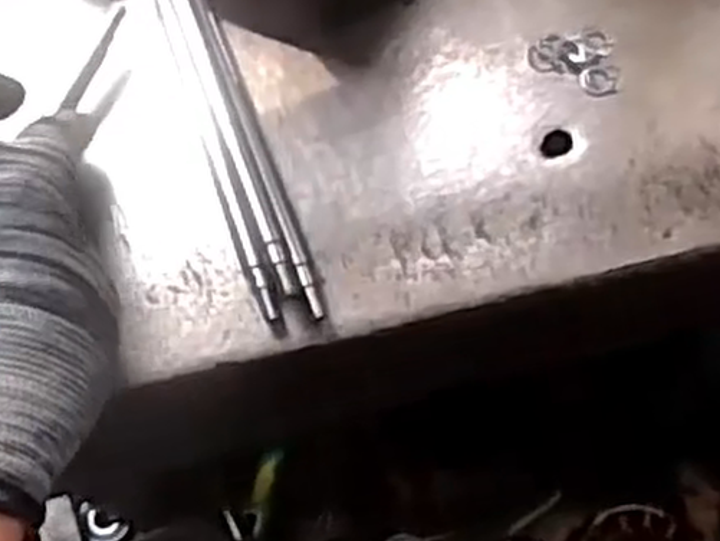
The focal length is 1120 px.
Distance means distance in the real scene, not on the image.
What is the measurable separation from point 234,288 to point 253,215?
0.102 ft

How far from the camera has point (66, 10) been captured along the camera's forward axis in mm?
513

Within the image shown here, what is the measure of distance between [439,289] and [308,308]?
0.177 feet

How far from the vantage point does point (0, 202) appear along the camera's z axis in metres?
0.37

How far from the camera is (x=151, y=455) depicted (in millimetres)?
850

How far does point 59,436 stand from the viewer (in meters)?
0.36

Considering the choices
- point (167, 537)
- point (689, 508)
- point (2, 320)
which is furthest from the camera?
point (689, 508)

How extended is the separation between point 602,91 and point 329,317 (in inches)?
6.28

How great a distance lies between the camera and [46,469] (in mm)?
354

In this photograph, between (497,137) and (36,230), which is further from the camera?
(497,137)

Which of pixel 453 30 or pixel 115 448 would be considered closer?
pixel 453 30

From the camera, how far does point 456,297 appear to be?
45.4 centimetres

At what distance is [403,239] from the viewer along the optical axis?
462mm

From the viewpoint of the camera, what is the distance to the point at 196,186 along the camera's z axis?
478 mm

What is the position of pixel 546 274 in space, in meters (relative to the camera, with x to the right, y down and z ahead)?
(0.075, 0.001, 0.458)

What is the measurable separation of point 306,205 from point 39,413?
0.16m

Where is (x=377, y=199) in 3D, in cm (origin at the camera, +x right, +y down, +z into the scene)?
(0.7, -3.0, 46.9)

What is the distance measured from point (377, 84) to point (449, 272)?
94 millimetres

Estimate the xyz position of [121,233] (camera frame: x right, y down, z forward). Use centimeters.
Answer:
(-10.1, -1.6, 46.6)

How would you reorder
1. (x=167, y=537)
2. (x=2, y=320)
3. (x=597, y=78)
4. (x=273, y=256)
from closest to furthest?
(x=2, y=320)
(x=273, y=256)
(x=597, y=78)
(x=167, y=537)

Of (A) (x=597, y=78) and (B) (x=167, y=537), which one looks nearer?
(A) (x=597, y=78)

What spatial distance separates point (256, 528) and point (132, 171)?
0.40 meters

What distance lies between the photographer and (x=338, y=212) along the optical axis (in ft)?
1.53
